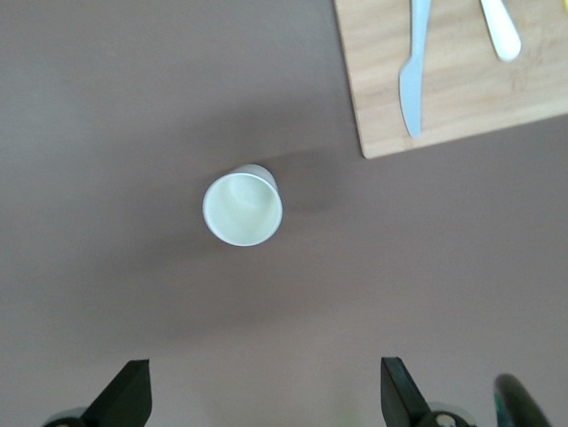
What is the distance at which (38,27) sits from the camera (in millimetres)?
411

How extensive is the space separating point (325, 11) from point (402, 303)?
359 millimetres

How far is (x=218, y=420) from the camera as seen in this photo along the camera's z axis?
587mm

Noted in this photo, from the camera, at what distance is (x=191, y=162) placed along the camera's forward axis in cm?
45.5

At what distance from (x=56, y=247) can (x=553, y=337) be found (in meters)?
0.670

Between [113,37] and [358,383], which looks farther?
[358,383]

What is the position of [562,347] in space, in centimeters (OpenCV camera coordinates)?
(38.6, 18.6, 52.5)

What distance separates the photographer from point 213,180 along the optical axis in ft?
1.513

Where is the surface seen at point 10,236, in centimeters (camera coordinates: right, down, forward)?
(-34.4, 2.9, 49.4)

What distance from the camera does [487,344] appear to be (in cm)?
52.7

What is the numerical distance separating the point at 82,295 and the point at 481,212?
520 mm

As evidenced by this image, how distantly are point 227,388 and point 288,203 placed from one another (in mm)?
296

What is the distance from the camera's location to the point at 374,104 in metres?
0.414

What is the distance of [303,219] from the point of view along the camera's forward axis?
1.554 ft

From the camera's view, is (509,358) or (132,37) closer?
(132,37)

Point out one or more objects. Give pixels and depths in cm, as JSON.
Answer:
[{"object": "cutting board", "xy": [471, 69], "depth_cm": 39.9}]

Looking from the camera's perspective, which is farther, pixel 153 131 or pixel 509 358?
pixel 509 358

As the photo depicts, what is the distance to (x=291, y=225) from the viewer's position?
47.7cm
